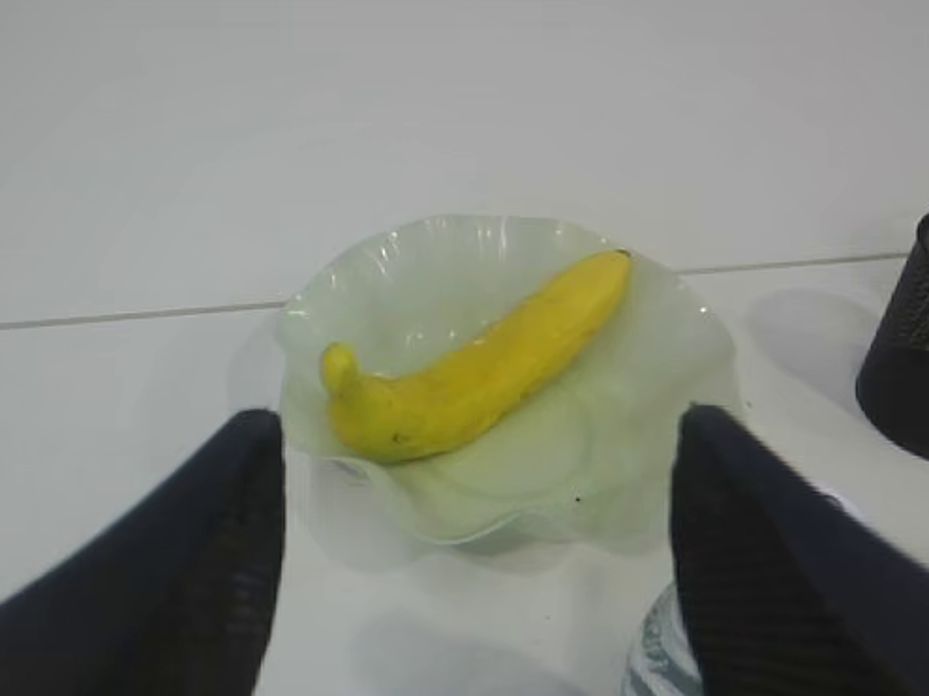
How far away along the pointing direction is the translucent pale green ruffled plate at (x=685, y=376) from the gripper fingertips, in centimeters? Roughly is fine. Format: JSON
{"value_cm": 30}

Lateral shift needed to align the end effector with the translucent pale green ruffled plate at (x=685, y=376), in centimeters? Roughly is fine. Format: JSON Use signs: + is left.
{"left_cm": -11}

